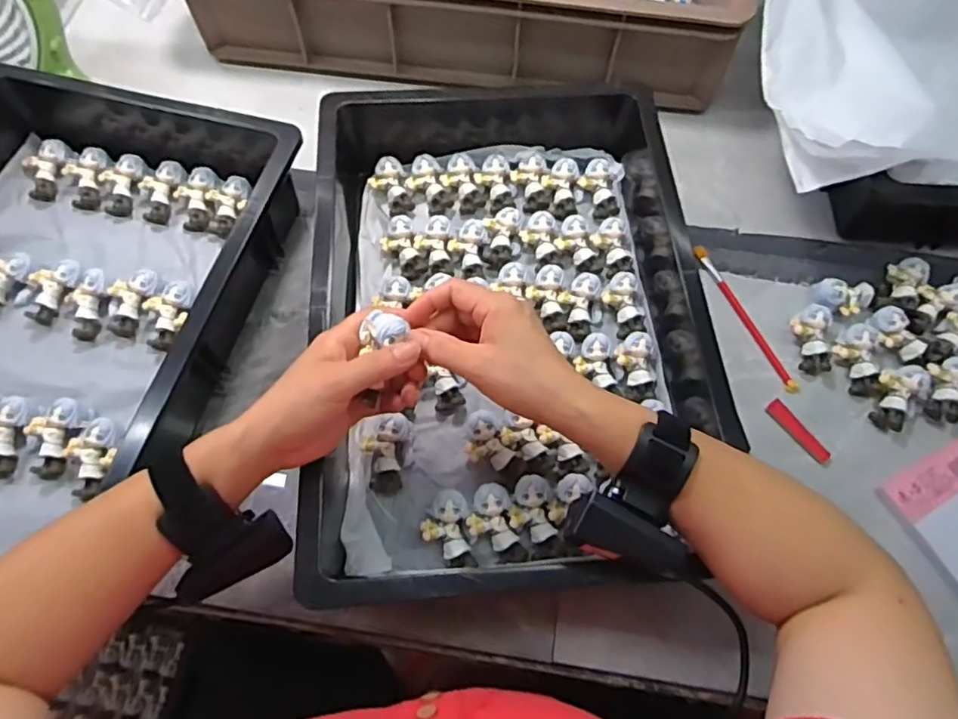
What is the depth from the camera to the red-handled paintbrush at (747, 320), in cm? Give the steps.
Opposite edges: (695, 246), (795, 392)
Real size across the view: about 17.0 cm
Size in pixels = sqrt((795 - 695)^2 + (392 - 246)^2) = 177 px
Focal length: about 600 px
Distance = focal length * real size / size in pixels = 600 * 17.0 / 177 = 57.6 cm
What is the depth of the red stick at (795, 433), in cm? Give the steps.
Opposite edges: (769, 402), (829, 462)
Real size across the view: about 7.5 cm
Size in pixels = sqrt((829 - 769)^2 + (462 - 402)^2) = 85 px
Distance = focal length * real size / size in pixels = 600 * 7.5 / 85 = 52.9 cm
